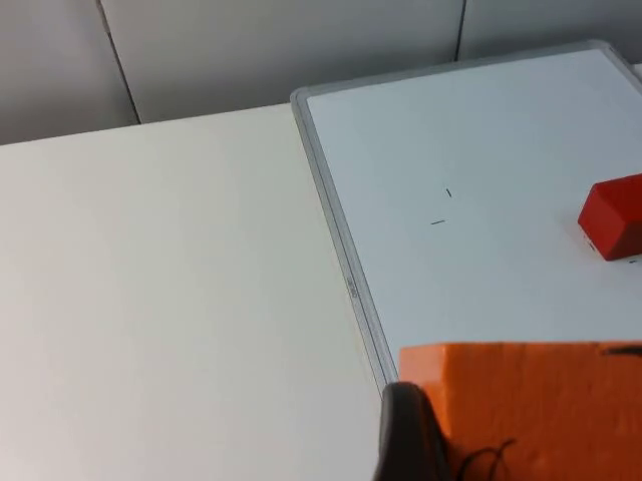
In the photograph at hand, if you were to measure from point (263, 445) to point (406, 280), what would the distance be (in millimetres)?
185

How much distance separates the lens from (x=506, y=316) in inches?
19.93

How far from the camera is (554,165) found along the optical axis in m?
0.618

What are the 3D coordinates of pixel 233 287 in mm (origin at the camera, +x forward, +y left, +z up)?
(543, 81, -31)

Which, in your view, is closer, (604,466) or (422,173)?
(604,466)

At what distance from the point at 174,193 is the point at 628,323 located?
43.0 centimetres

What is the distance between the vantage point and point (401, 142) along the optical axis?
649mm

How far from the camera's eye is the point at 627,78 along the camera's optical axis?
70.5 centimetres

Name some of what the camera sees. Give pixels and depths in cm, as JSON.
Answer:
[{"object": "red cube", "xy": [614, 216], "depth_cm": 51.0}, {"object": "white desk", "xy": [172, 292], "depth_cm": 54.2}]

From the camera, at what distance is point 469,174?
2.015 ft

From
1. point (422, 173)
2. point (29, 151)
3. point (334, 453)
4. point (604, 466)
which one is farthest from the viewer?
point (29, 151)

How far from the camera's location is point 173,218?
599 millimetres

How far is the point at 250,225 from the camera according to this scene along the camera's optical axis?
58.9 cm

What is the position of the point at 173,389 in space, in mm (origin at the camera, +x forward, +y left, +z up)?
(480, 118, -107)

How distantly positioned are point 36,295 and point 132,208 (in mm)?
121

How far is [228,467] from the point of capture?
0.439 m

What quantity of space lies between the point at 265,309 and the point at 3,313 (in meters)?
0.225
